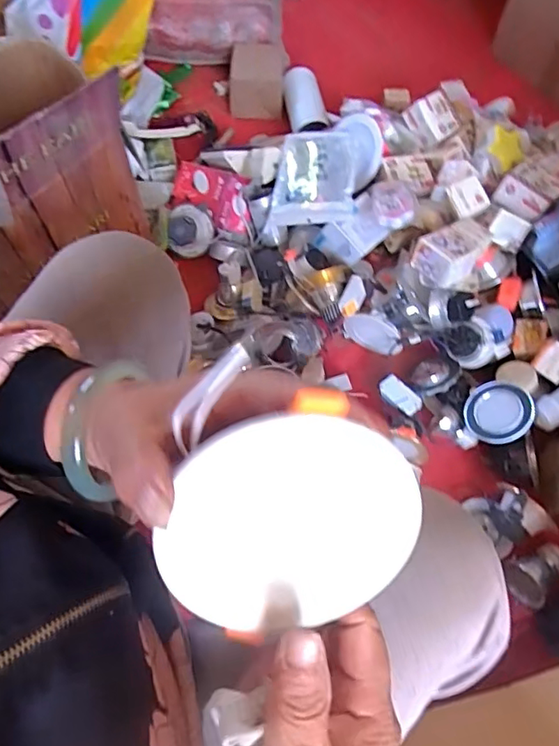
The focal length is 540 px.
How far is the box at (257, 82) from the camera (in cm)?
117.3
